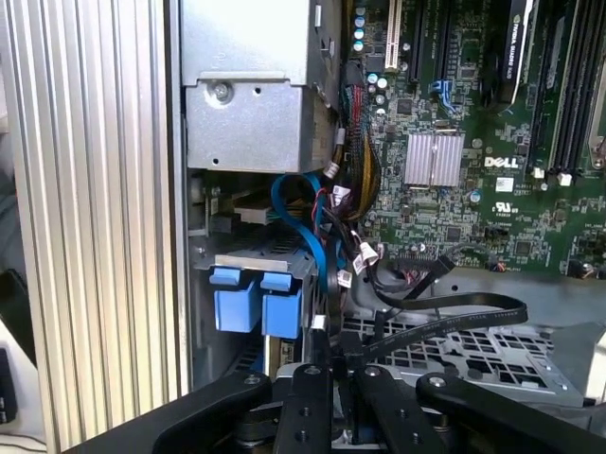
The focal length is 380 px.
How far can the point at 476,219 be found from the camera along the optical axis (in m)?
0.318

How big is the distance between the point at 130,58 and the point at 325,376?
1.247 ft

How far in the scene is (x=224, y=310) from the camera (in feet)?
0.742

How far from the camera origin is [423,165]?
0.311 meters

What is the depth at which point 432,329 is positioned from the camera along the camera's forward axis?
0.185 metres

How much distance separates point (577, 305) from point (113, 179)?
0.466m

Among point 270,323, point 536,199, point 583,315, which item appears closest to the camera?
point 270,323

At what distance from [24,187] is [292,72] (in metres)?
0.387

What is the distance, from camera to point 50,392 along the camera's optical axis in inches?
18.45

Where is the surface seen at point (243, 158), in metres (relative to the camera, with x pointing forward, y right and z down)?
(0.196, -0.031, -0.038)

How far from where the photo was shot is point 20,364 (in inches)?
23.82

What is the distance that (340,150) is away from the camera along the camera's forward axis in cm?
32.4

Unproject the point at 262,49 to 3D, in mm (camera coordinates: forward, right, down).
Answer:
(182, -20, -89)

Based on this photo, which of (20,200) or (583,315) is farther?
(20,200)

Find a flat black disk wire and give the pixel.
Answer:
[457,300]

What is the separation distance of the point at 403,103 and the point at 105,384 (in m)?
0.458

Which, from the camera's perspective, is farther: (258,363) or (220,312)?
(258,363)

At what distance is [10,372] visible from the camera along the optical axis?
0.610 m
